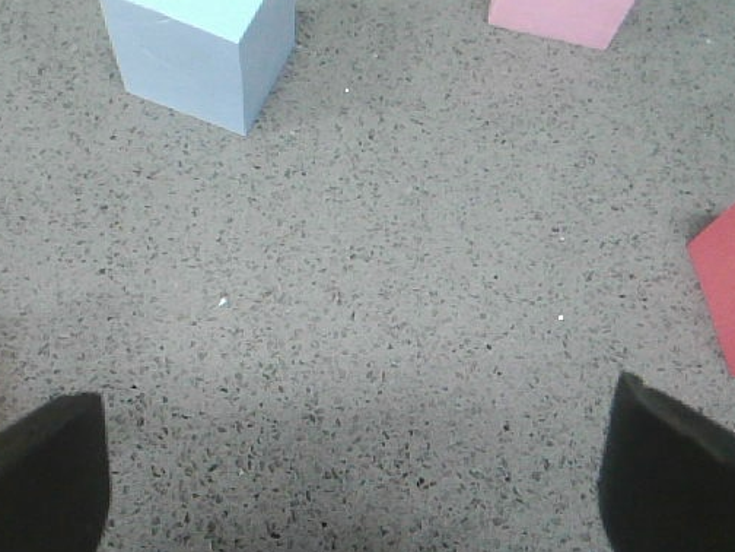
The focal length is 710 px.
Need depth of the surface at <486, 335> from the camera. The surface at <486, 335> sits about 11.7 inches away.
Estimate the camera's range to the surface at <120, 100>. Roughly 12.9 inches.
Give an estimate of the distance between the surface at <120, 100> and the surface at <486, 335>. Roughly 7.7 inches.
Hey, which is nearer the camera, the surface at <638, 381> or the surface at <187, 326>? The surface at <638, 381>, I think.
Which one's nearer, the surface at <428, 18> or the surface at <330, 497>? Pretty sure it's the surface at <330, 497>.
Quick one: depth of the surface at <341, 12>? Roughly 14.3 inches.
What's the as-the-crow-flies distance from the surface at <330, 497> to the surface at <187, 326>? It's about 3.4 inches.
